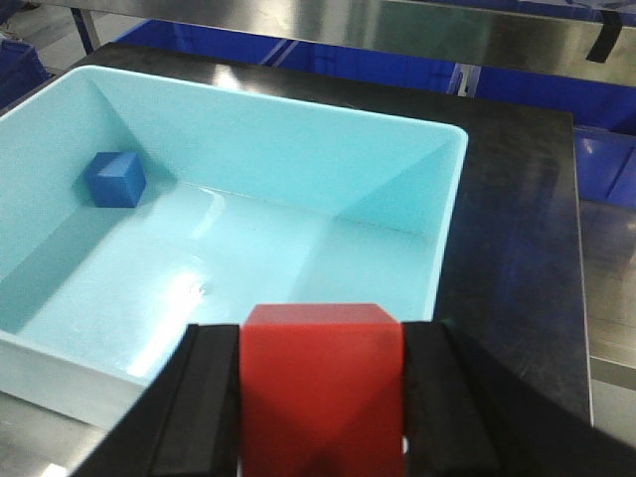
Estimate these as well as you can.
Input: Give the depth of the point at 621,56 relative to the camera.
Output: 49.3 cm
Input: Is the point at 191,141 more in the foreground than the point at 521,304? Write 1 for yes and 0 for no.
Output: 0
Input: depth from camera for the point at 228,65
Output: 66.0 cm
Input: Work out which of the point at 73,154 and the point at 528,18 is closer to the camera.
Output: The point at 73,154
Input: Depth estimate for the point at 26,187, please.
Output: 37.8 cm
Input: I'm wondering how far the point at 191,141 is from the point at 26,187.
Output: 13.0 cm
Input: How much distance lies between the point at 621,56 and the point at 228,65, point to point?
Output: 45.6 cm
